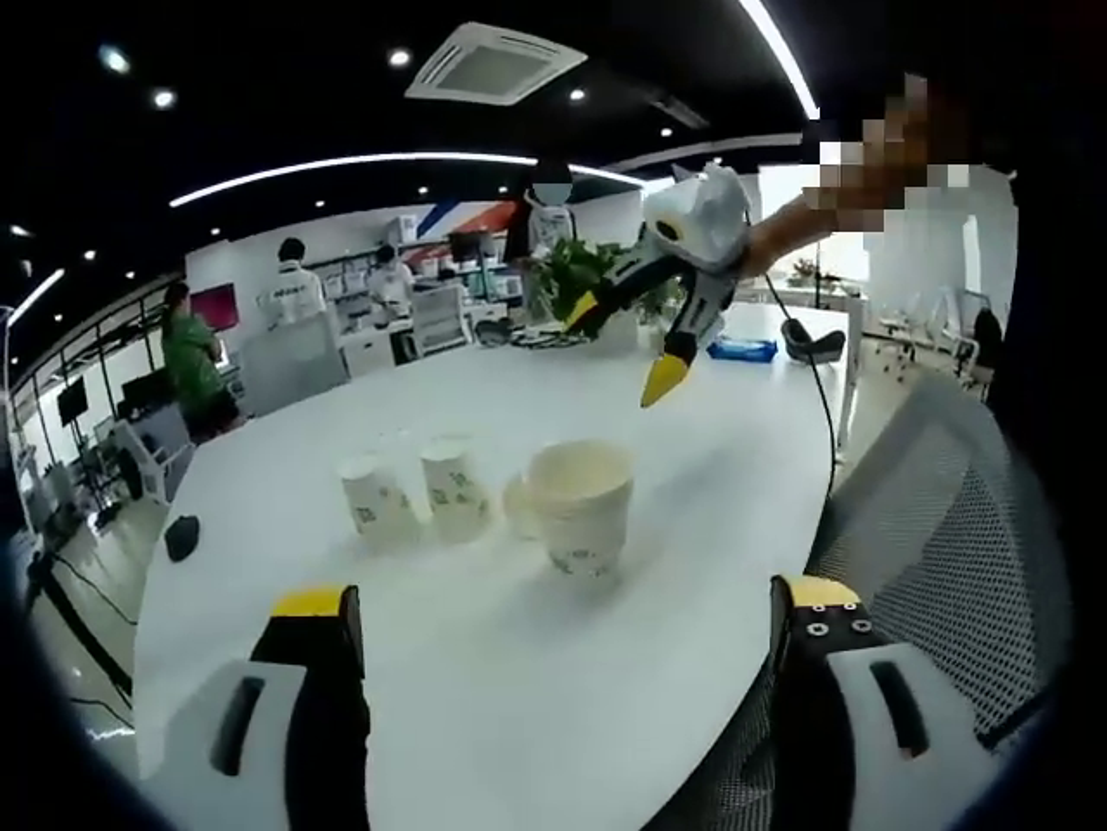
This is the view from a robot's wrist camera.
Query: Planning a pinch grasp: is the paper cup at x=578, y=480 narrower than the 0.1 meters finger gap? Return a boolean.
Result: true
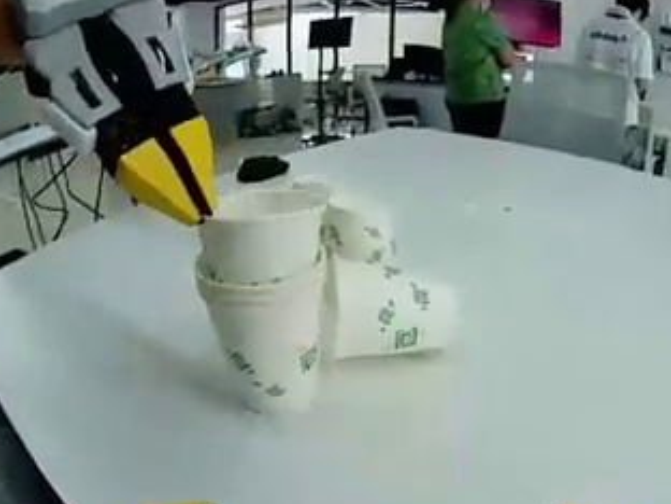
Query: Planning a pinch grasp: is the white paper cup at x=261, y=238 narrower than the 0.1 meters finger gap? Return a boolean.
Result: true
